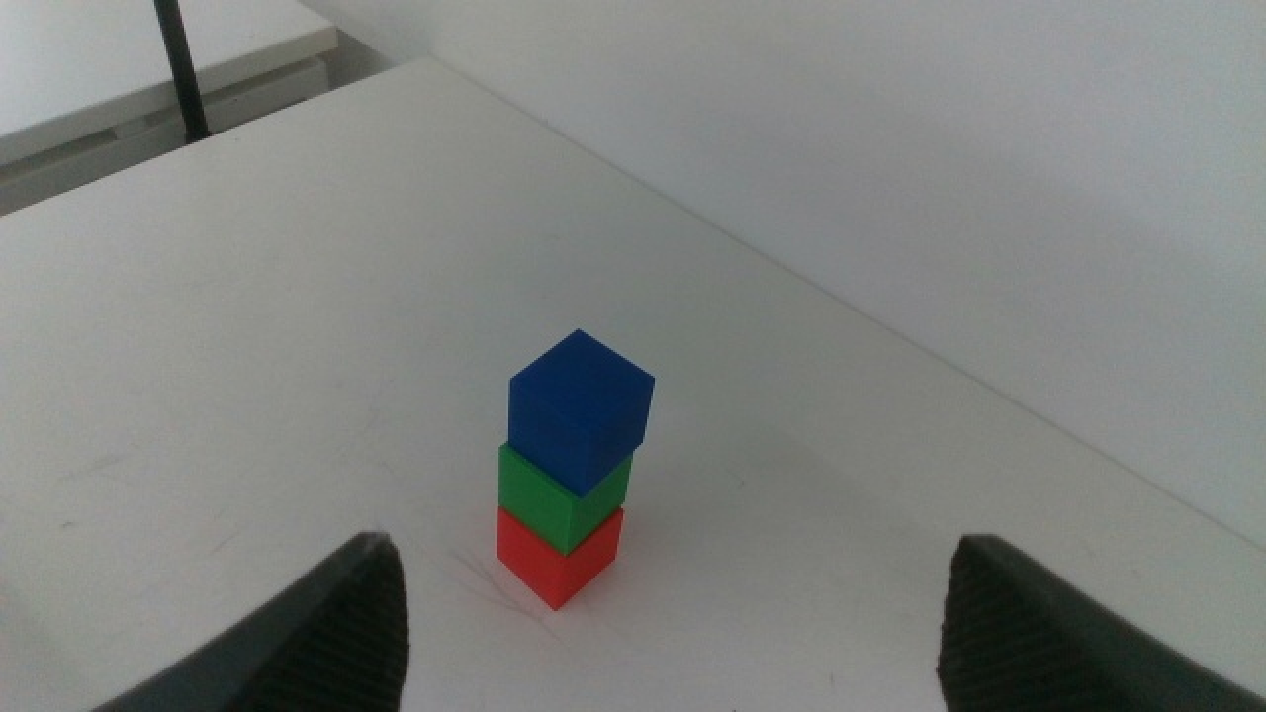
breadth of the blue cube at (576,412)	7 centimetres
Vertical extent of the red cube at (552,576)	6 centimetres
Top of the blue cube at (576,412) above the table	17 centimetres
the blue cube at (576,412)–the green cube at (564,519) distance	7 centimetres
